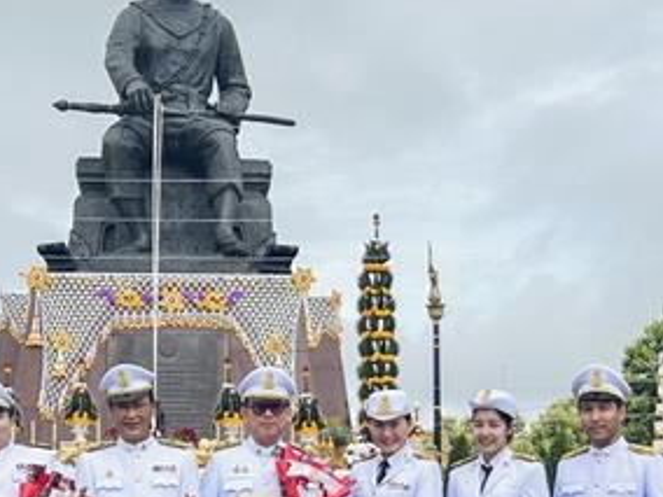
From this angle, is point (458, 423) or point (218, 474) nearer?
point (218, 474)

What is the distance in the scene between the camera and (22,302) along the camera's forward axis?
60.8 feet

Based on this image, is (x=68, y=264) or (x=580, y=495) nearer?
(x=580, y=495)

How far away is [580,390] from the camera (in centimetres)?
832

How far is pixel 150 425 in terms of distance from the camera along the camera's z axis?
26.8 ft

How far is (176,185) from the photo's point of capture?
18.6 meters

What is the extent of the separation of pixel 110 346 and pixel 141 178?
1.95 metres

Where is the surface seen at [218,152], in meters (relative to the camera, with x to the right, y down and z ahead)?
(-1.24, -1.05, 18.53)

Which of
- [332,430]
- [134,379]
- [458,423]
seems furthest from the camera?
[458,423]

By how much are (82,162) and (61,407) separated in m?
2.90

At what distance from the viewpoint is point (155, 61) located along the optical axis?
19268mm

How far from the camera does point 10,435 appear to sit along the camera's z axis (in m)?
8.28

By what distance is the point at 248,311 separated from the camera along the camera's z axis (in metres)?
18.1

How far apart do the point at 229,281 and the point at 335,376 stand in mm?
1665

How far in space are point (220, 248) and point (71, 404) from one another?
303 cm

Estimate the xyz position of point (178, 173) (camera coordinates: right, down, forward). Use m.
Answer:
(-1.71, -0.84, 18.85)

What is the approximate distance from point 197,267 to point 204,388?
1.37m

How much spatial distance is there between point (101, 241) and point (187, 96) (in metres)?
1.93

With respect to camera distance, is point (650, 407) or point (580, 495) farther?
point (650, 407)

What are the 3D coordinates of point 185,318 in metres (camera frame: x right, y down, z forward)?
(-1.56, 0.75, 17.97)

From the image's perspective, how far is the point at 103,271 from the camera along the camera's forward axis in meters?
18.3

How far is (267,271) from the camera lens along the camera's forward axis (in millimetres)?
18468

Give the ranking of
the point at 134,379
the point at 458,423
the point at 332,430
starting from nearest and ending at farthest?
the point at 134,379, the point at 332,430, the point at 458,423
